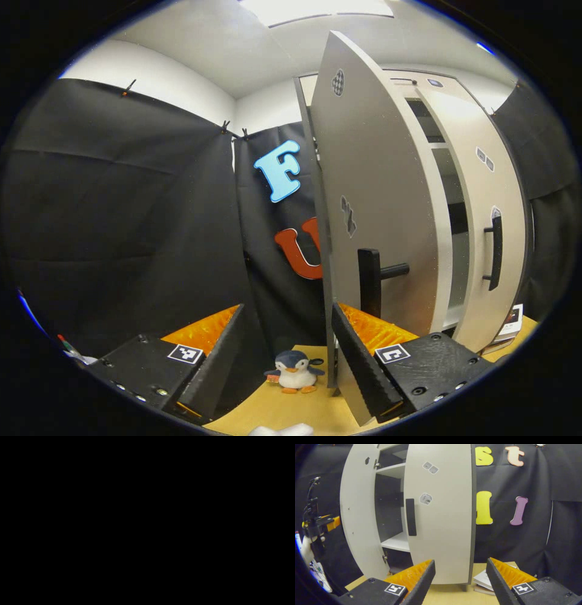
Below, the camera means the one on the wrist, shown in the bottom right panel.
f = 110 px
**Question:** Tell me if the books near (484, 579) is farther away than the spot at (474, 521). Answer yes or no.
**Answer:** Yes

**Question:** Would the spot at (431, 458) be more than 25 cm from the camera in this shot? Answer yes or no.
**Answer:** Yes

